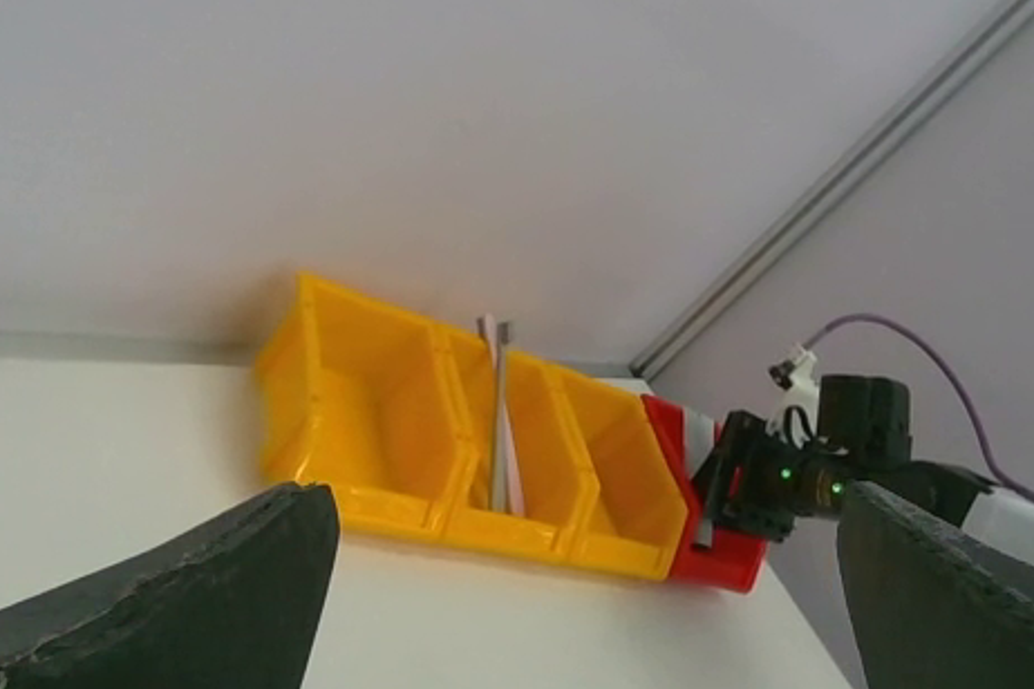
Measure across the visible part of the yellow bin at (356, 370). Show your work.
Actual size ≈ 17.5 cm
Opposite edges: (256, 373), (476, 456)
Apparent size = √((476 − 256)² + (456 − 373)²) = 235 px
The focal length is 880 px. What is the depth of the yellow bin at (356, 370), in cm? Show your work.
Distance = focal length × actual size / apparent size = 880 × 17.5 / 235 = 65.5 cm
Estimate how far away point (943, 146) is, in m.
0.916
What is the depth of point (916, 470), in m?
0.657
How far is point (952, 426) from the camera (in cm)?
90.7
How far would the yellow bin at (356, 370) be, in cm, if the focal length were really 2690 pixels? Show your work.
Distance = focal length × actual size / apparent size = 2690 × 17.5 / 235 = 200.3 cm
